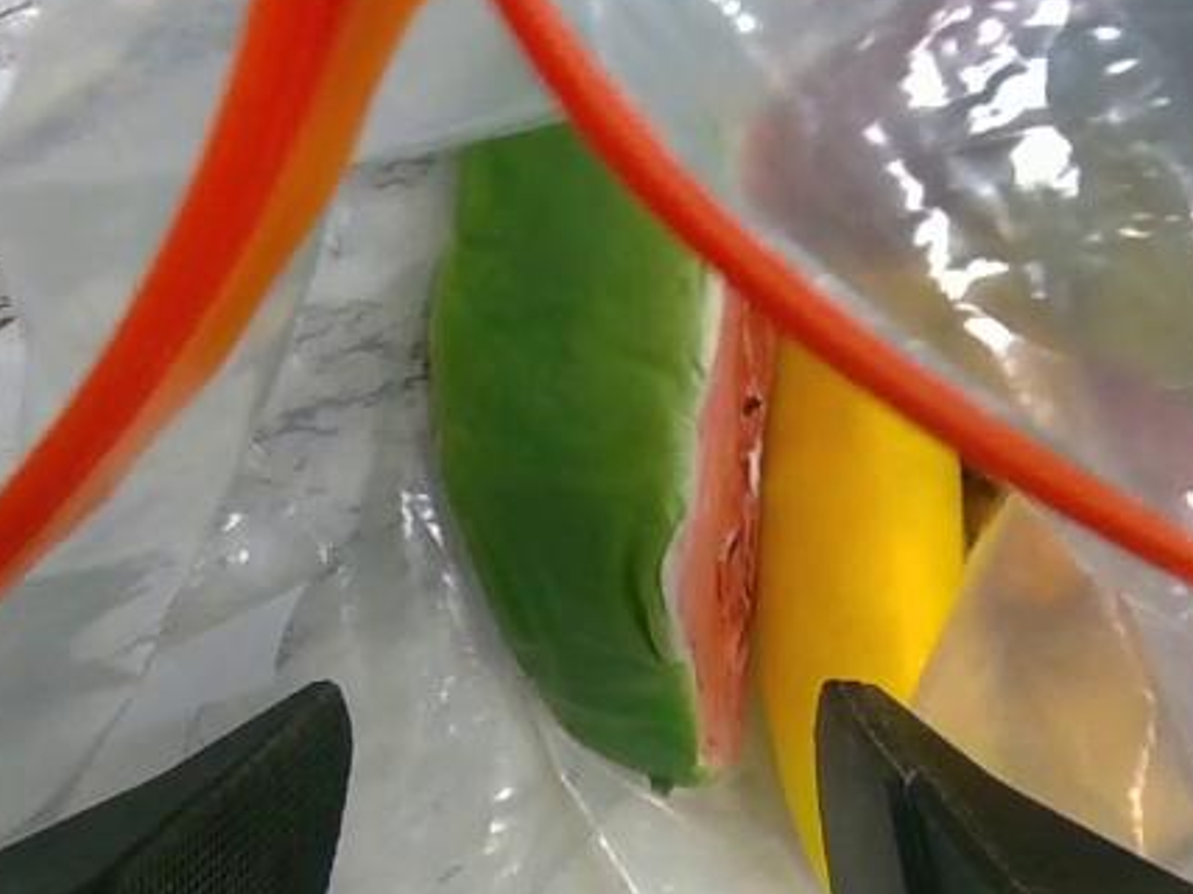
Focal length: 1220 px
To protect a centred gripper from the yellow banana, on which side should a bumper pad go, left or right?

right

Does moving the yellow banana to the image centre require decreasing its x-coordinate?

yes

